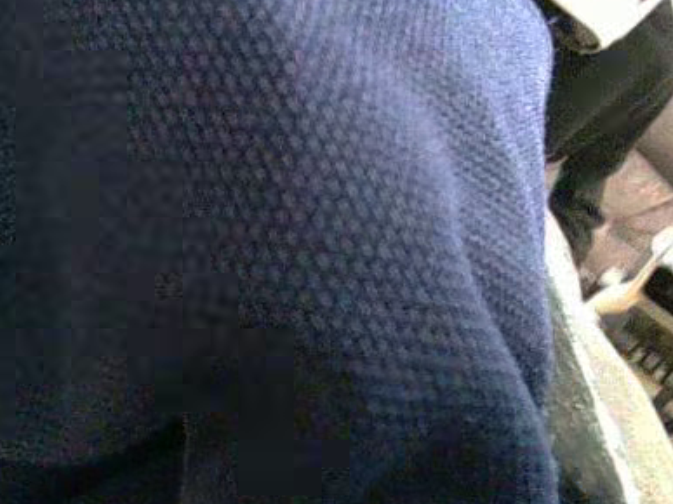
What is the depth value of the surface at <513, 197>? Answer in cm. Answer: 6.1 centimeters, roughly.
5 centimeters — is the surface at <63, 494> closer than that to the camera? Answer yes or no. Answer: no
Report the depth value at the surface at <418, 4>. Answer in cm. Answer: It's roughly 6.0 centimeters from the lens.
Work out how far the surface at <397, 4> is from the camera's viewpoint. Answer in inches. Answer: I'd say 2.3 inches.
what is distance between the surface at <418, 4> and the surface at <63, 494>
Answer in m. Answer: Just about 0.059 meters.
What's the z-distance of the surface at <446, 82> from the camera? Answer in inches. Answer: Around 2.4 inches.
